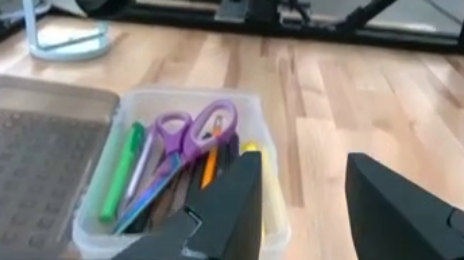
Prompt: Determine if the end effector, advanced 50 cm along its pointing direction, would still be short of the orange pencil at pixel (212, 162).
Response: no

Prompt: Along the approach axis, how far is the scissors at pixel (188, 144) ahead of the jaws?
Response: 239 mm

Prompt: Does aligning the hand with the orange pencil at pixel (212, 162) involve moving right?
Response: no

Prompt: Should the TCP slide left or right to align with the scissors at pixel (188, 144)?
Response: left

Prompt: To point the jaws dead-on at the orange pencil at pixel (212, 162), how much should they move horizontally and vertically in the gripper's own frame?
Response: left by 55 mm, then down by 120 mm

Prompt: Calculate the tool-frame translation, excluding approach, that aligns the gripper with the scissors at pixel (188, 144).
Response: left by 77 mm, then down by 113 mm

